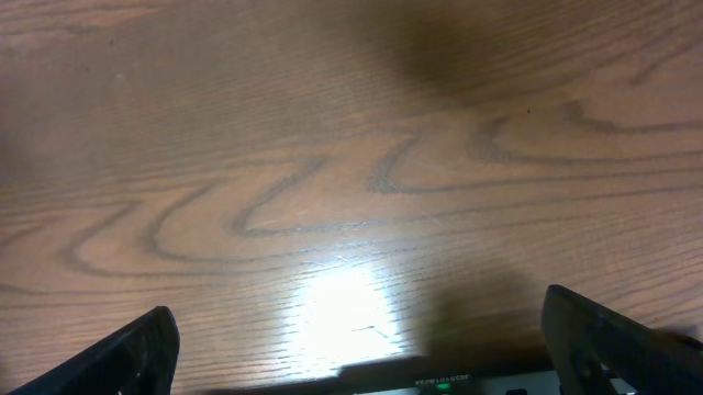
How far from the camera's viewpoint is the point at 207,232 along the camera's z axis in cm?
34.5

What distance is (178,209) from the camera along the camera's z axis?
34.8 centimetres

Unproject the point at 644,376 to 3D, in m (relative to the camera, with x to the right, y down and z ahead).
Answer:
(0.053, 0.032, 0.063)

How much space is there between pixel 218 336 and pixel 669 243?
0.404m

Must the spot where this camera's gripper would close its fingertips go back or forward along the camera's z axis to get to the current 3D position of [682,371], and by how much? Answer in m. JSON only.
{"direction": "back", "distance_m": 0.038}

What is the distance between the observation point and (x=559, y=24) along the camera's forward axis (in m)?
0.292

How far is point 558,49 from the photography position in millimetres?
293

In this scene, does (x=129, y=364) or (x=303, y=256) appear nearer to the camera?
(x=129, y=364)

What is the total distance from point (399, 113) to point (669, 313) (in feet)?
0.901

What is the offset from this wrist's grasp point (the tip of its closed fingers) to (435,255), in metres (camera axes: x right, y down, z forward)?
(0.077, 0.017, 0.219)

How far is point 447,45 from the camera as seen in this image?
0.306m

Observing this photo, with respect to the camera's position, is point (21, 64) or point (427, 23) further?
point (21, 64)

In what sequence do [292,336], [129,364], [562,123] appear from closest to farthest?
[129,364]
[562,123]
[292,336]

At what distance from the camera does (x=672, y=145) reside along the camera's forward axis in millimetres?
283

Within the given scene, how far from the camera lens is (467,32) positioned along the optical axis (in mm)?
304

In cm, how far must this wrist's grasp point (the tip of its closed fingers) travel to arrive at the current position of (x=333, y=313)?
24.6

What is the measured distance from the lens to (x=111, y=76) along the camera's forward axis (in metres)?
0.353

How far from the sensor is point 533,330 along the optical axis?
303mm

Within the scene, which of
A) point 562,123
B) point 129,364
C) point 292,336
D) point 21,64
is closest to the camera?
point 129,364

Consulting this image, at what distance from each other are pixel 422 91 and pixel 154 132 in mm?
260

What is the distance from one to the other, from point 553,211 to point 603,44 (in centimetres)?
14.2

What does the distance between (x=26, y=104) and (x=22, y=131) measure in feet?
0.091

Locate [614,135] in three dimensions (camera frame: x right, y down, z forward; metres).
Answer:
(0.218, -0.049, 0.289)

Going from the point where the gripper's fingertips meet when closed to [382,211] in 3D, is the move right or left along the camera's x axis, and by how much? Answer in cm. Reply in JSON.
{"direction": "right", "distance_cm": 3.1}

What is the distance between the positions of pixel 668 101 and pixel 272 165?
1.095ft

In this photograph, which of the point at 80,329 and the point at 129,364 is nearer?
the point at 129,364

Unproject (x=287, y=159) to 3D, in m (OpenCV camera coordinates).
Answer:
(-0.057, -0.034, 0.331)
